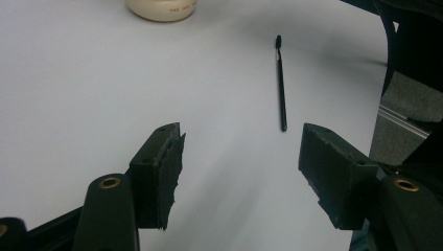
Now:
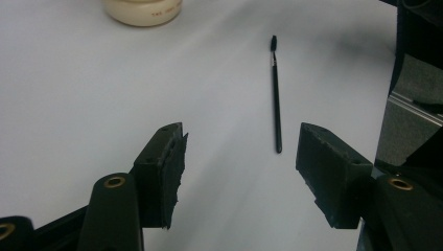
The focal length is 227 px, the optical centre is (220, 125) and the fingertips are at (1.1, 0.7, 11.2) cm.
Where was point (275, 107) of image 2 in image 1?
[281, 96]
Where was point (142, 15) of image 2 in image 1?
[161, 10]
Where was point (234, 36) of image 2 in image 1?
[243, 34]
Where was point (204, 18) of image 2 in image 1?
[216, 17]
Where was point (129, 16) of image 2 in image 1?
[148, 11]
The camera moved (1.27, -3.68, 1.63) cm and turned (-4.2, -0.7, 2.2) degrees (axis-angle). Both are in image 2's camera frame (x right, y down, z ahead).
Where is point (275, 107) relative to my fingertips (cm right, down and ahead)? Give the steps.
In image 1: (281, 96)
Lens distortion: small
Corrected for the turn = (281, 96) rotated by (4.2, 0.7, -2.2) degrees = (283, 76)
Shift in y = 76 - 107 = -31 px
Pixels from centre = 76 - 125 = -49 px
Depth = (focal length × move down - pixels from centre × move ahead) / shift = (227 × (-3.68) - (-49) × 1.63) / (-31) = (-835.36 - (-79.87)) / (-31) = -755.49 / (-31) = 24.4 cm
Right of the camera = (x - centre x) × depth / focal length = (275 - 220) × 24.4 / 227 = 5.9 cm
Down from the camera = (y - centre y) × depth / focal length = (107 - 125) × 24.4 / 227 = -1.9 cm
Offset = (right, down, depth) - fingertips = (5.9, -1.9, 24.4) - (1.1, 0.7, 11.2) = (4.8, -2.6, 13.2) cm
Would closing now pinch that exact spot? no
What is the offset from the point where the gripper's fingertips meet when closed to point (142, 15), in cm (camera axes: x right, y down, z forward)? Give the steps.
In image 1: (161, 10)
Lens distortion: small
Corrected for the turn = (161, 10) rotated by (4.2, 0.7, -2.2) degrees = (157, -9)
Shift in y = -9 - 15 = -24 px
Pixels from centre = -9 - 125 = -134 px
Depth = (focal length × move down - pixels from centre × move ahead) / shift = (227 × (-3.68) - (-134) × 1.63) / (-24) = (-835.36 - (-218.42)) / (-24) = -616.94 / (-24) = 25.7 cm
Right of the camera ≈ -8.9 cm
Down from the camera ≈ -12.6 cm
Offset = (right, down, depth) - fingertips = (-8.9, -12.6, 25.7) - (1.1, 0.7, 11.2) = (-10.0, -13.3, 14.5) cm
Would closing now pinch that exact spot? no
